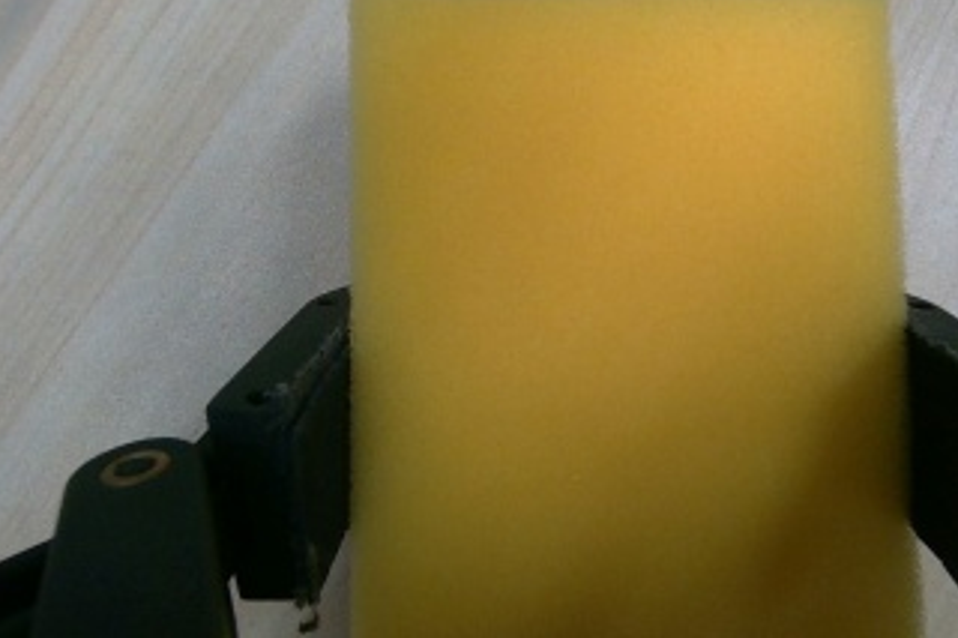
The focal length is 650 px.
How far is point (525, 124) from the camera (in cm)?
7.0
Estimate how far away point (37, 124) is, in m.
0.106
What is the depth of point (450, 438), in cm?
7.2
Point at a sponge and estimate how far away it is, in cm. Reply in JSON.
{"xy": [618, 313], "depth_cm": 7.1}
